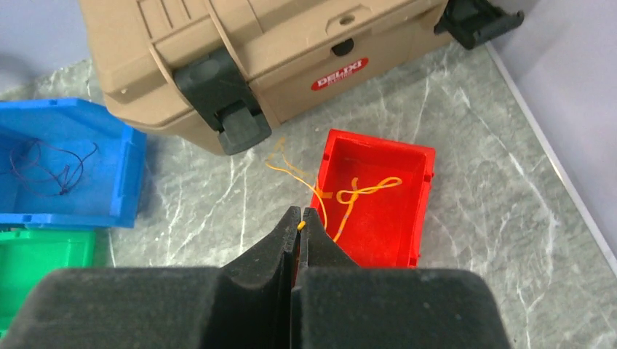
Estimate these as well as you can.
I'd like the distance from the camera to the spot at pixel column 80, row 209.
Answer: 46.6 centimetres
Along the viewing direction, how far away is the spot at pixel column 217, row 171?
Answer: 45.3 centimetres
For this image, determine the depth of the red bin at column 385, row 233.
Answer: 40.1 centimetres
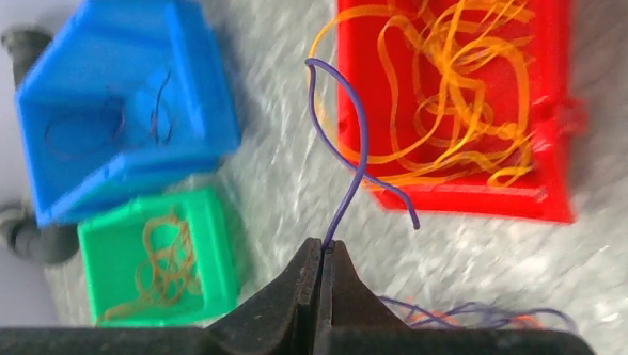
I'd like the distance from the camera to the spot at pixel column 348, row 1.
Answer: 26.5 centimetres
Along the viewing direction, how far away is the blue bin at column 191, row 78?
Answer: 41.2 centimetres
For this image, determine the depth of the spot at pixel column 395, row 197.
Answer: 28.9 centimetres
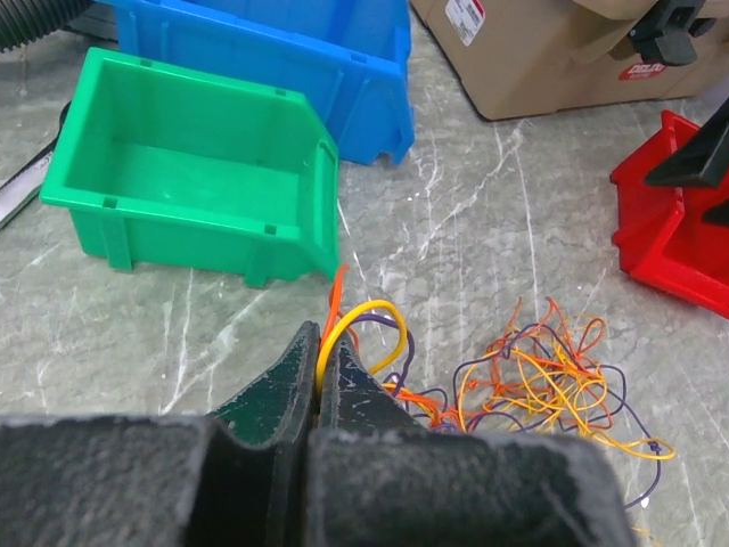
I'd like the distance from the camera to the spot at pixel column 145, row 166.
Answer: 36.7 centimetres
Along the viewing direction, how far away is the spot at pixel column 145, row 194?
Answer: 35.7 centimetres
For this image, determine the depth of the spot at pixel column 70, row 222.
Answer: 33.1 centimetres
